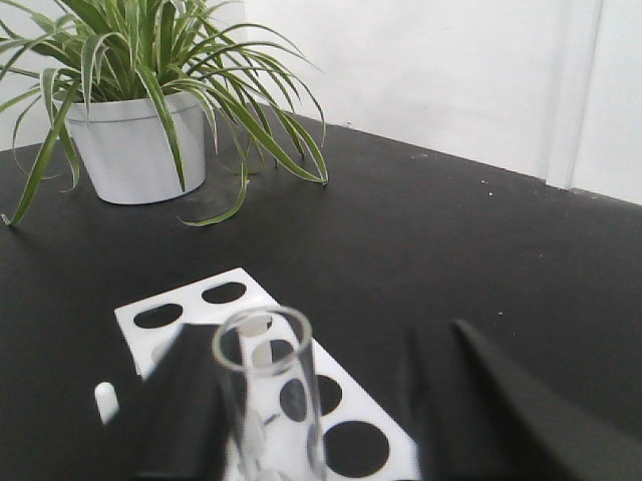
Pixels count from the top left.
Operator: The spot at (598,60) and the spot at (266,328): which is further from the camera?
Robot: spot at (598,60)
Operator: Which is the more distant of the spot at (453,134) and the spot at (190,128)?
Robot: spot at (453,134)
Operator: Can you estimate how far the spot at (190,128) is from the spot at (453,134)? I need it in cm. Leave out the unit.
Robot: 37.0
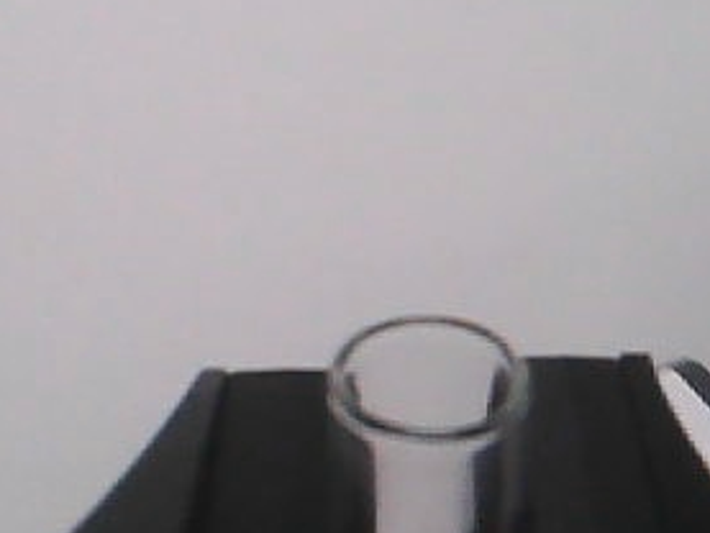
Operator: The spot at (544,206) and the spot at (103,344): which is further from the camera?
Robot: spot at (544,206)
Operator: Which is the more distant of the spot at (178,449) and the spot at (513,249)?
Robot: spot at (513,249)
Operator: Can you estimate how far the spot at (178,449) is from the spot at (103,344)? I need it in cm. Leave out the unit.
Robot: 58.7
